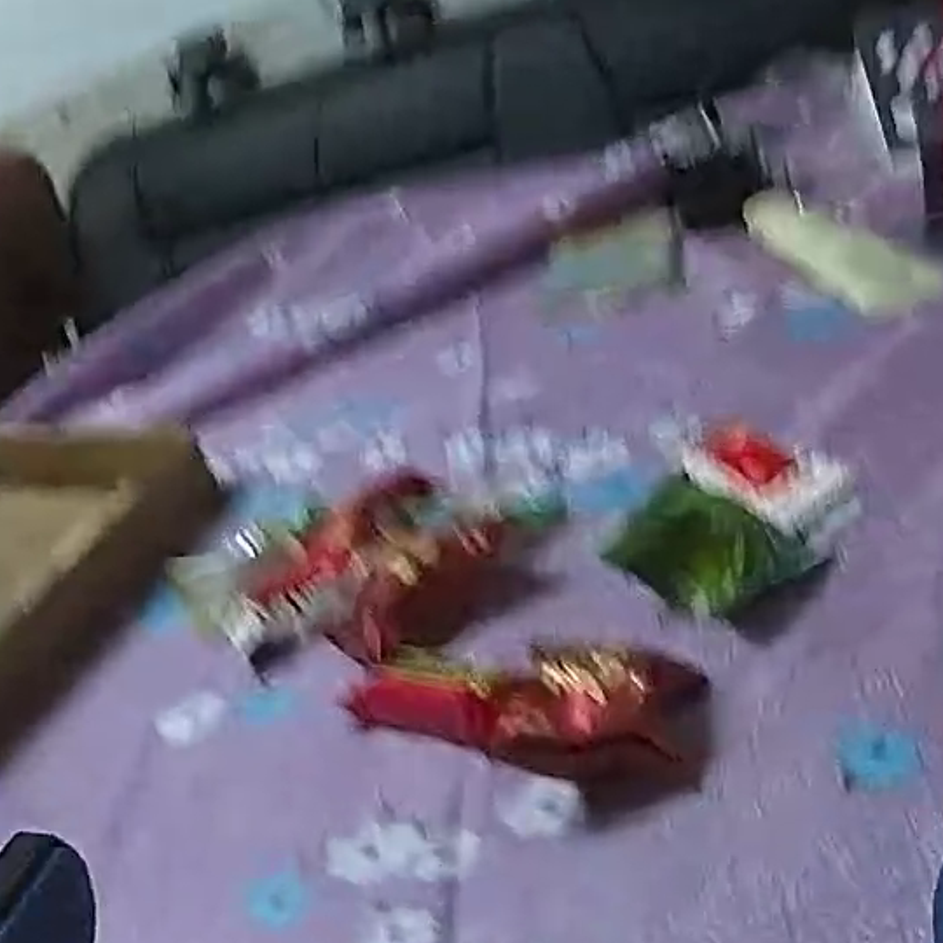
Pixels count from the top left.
### To set a sponge in the same half of the image as the green wrapper @ (685, 542), should the robot put it in the left or right half? Answer in JSON.
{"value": "right"}

### Within the frame, could more equal-width items be lined up side by side to the left of the green wrapper @ (685, 542) than to its right? Answer in JSON.
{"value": "yes"}

